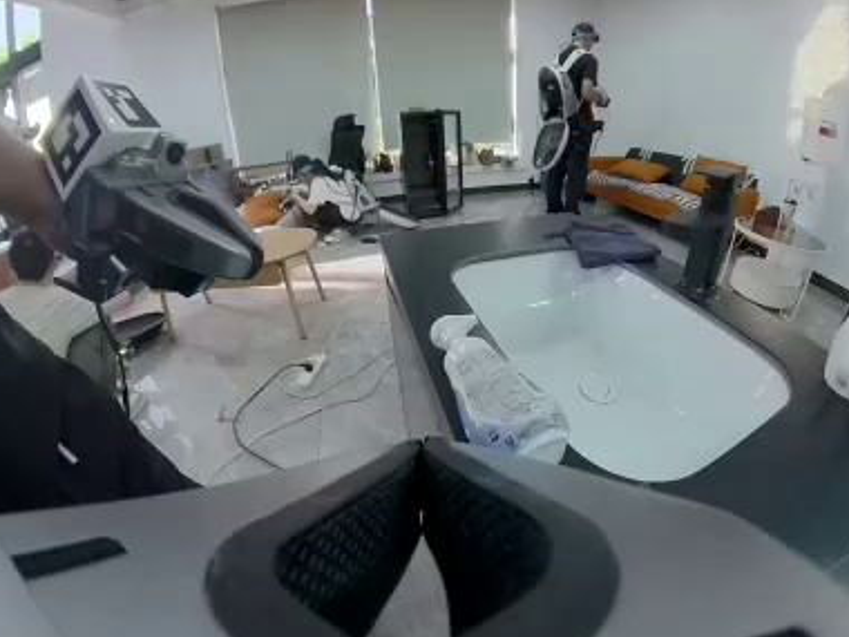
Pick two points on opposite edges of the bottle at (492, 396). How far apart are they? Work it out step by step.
Real size ~ 5.8 cm
Edge pixels: (461, 428), (518, 372)
Apparent size = sqrt((518 - 461)**2 + (428 - 372)**2) = 80 px
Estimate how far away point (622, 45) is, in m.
3.15
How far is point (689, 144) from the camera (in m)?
2.70
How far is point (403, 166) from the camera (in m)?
3.37
